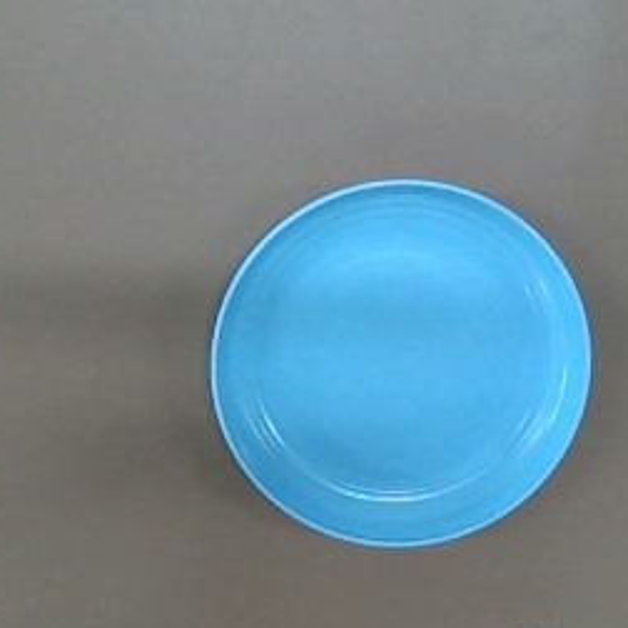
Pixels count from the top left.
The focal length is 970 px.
From the image, the width of the blue plate is estimated at 0.196 metres.
Looking through the camera, the blue plate is about 0.518 metres away.
